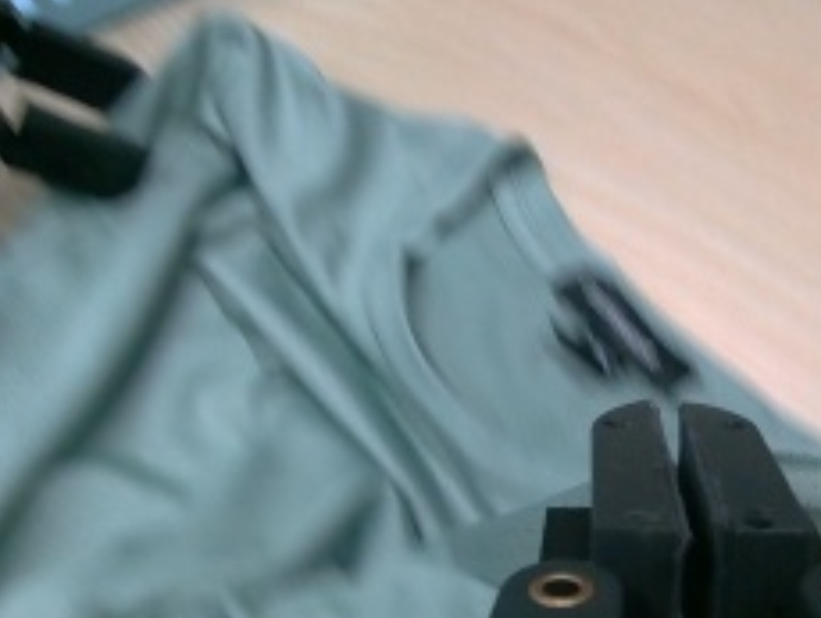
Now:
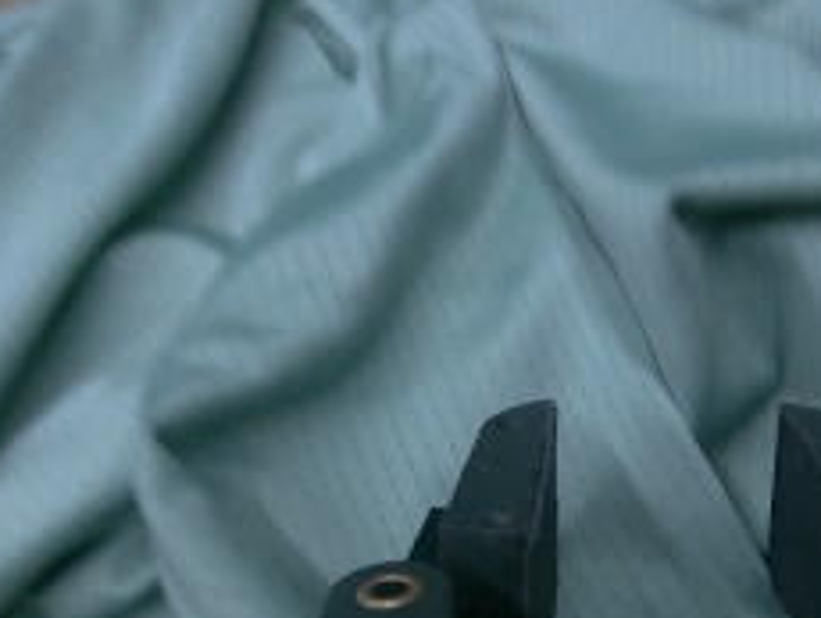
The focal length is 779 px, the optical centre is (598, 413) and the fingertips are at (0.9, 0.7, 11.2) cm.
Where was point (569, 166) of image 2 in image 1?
[449, 430]
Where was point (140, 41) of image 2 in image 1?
[67, 306]
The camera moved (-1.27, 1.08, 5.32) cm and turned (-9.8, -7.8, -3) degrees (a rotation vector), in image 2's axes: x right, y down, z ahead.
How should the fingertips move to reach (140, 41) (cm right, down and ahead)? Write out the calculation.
In image 1: (67, 306)
Lens distortion: small
Without the rotation = (67, 306) rotated by (9.8, 7.8, 3) degrees = (202, 155)
Disparity in y = 155 - 41 = 114 px
Pixels from centre = 155 - 413 = -258 px
Depth = (focal length * move down - pixels from centre * move ahead) / disparity = (779 * 1.08 - (-258) * 5.32) / 114 = (841.32 - (-1372.56)) / 114 = 2213.88 / 114 = 19.4 cm
Right of the camera ≈ -11.5 cm
Down from the camera ≈ -9.4 cm
From the fingertips = (right, down, depth) - fingertips = (-11.5, -9.4, 19.4) - (0.9, 0.7, 11.2) = (-12.4, -10.1, 8.2) cm
Would closing now pinch that exact spot? no
